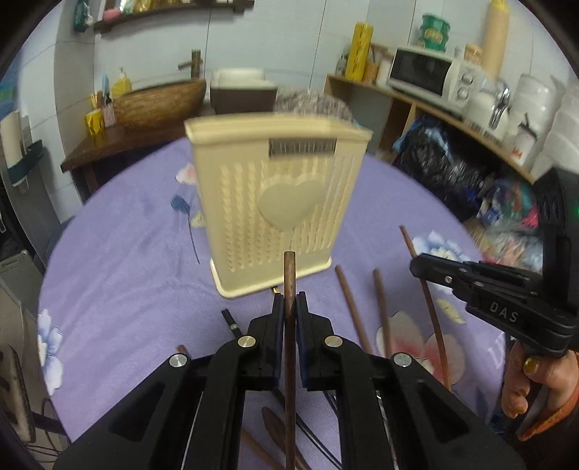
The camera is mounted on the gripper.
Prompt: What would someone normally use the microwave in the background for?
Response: Heating food

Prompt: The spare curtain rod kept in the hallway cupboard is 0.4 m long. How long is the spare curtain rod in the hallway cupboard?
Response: 0.4 m

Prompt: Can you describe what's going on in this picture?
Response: A black gripper reaches over a cloth-covered table where a ribbed container stands among scattered sticks and utensils. A hand comes in from the right holding a black device, and behind the table are wooden surfaces crowded with kitchen items.

Prompt: the object at <279, 201> broader than 3 centimetres
(Y/N)
Response: Y

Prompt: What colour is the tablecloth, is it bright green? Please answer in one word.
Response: Purple

